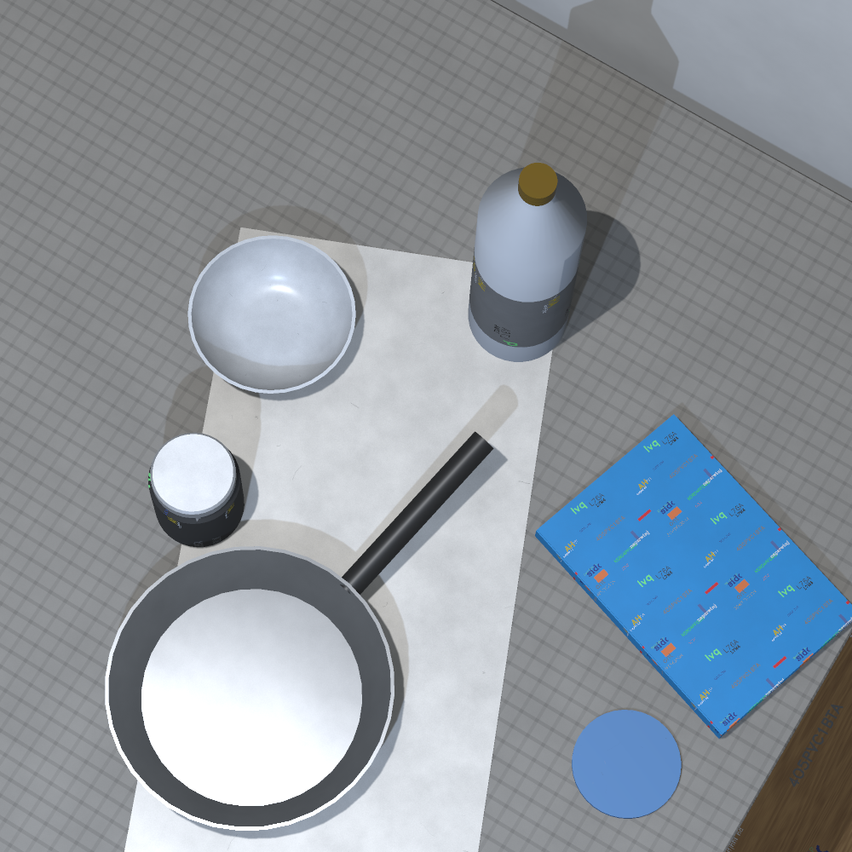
distance from the book at (696, 575) to the jar at (196, 490), in m? Just the number.
=> 0.43
distance from the spot at (230, 666) to the bowl at (272, 314), in m? Just the number.
=> 0.32
distance from the spot at (488, 245) to the spot at (341, 135), in m? Just the number.
=> 0.33
distance from the pan at (261, 675) to the spot at (549, 337), in m? Just the number.
=> 0.38
distance from the spot at (200, 744) to the spot at (458, 469), in m? Just the number.
=> 0.32
